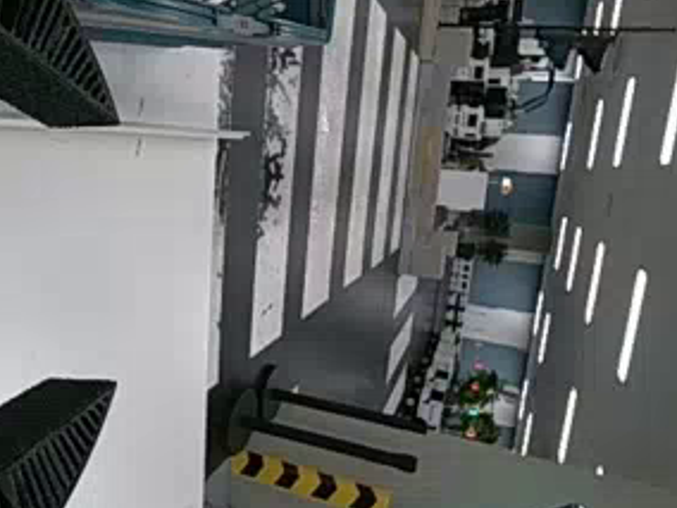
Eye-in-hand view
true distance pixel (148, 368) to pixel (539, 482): 271.3 cm
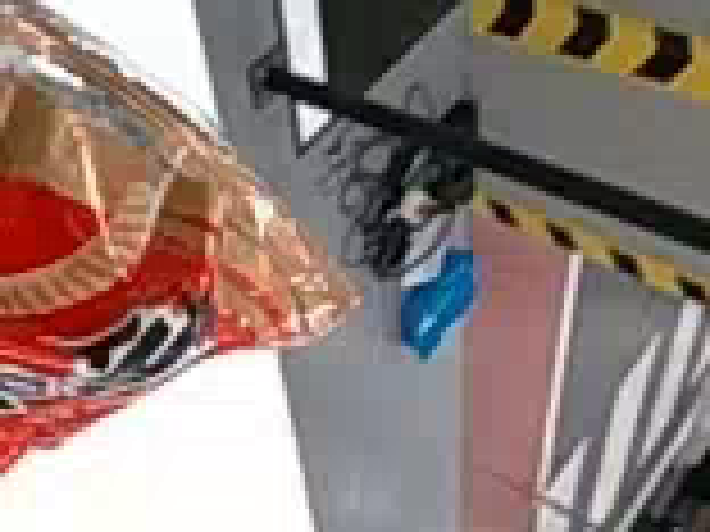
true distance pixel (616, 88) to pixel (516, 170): 87.8 cm
